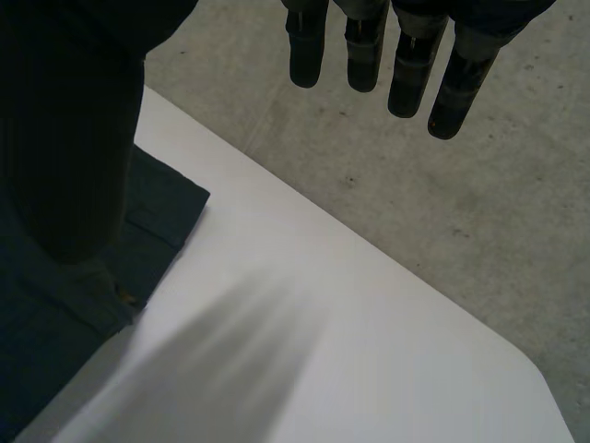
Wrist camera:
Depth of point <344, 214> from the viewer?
roughly 0.683m
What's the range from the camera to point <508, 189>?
roughly 0.580m
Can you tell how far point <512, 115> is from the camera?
roughly 0.556m
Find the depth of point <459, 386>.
roughly 0.431m
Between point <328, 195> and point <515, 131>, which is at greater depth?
point <328, 195>
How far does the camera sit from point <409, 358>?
roughly 0.429m
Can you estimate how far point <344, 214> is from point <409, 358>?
roughly 0.310m
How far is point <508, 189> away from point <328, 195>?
roughly 0.298m
